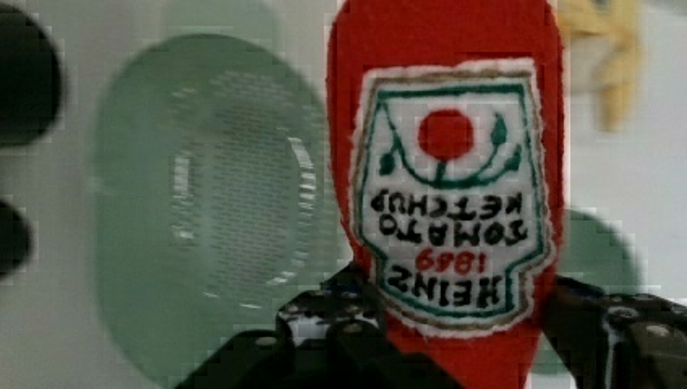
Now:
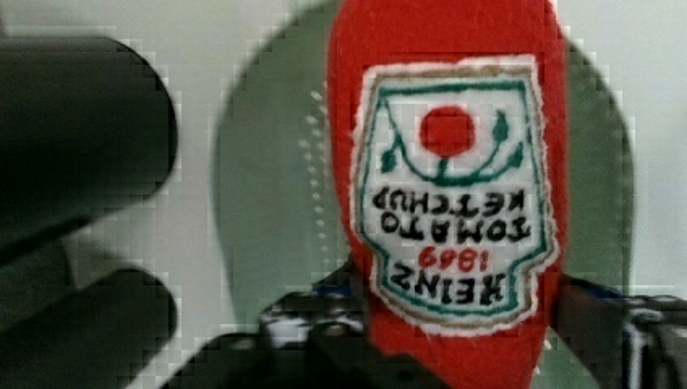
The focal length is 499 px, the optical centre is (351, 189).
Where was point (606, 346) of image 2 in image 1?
on the gripper
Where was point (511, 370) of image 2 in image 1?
moved
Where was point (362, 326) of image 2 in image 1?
on the gripper
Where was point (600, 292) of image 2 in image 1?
on the gripper
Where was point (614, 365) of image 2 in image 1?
on the gripper
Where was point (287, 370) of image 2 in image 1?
on the gripper
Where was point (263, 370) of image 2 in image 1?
on the gripper
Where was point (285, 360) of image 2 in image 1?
on the gripper
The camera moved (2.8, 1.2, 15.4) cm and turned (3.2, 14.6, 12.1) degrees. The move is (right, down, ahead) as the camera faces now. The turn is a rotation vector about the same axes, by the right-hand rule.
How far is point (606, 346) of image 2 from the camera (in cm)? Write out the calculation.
Same point in image 1: it moves with the camera, so can't triangulate
Estimated depth ≈ 12.4 cm
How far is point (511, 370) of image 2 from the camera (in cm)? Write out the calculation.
Same point in image 1: it moved, so can't triangulate
Estimated depth ≈ 13.7 cm
